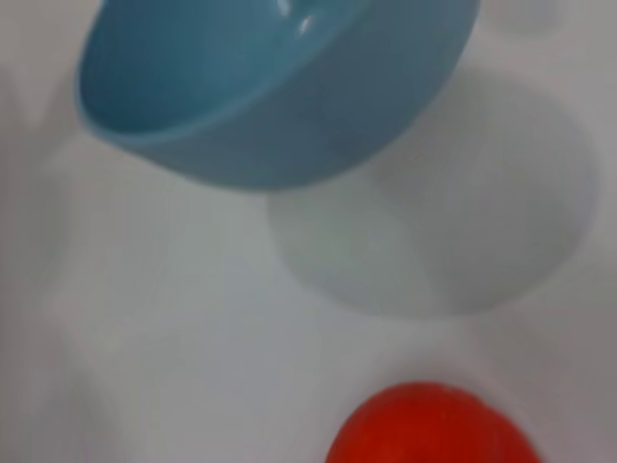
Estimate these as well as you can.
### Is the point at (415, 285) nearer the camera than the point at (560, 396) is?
no

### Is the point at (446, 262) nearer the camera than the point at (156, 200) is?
yes

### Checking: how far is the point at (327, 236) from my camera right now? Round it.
27 centimetres

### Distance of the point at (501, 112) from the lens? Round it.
28 centimetres

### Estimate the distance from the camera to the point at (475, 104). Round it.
29 centimetres

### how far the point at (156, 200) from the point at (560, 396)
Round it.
21 centimetres

